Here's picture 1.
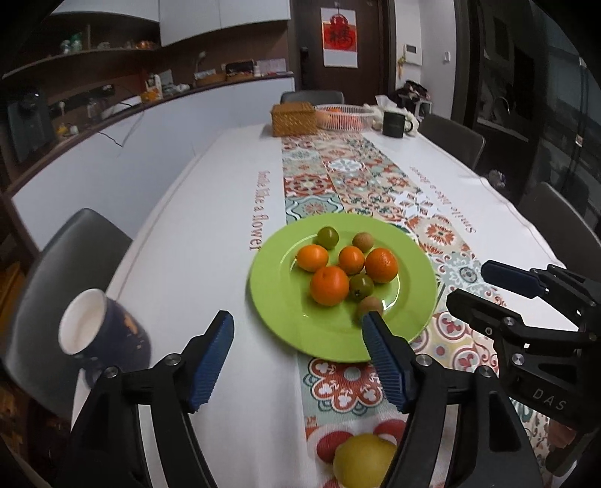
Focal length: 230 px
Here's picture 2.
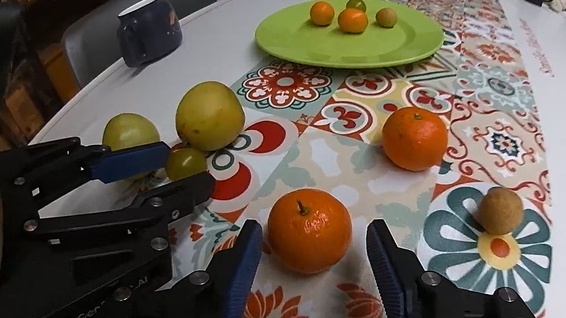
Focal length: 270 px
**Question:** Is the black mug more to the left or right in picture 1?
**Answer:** Right

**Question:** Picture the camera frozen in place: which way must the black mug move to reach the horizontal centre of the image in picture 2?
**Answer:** Right

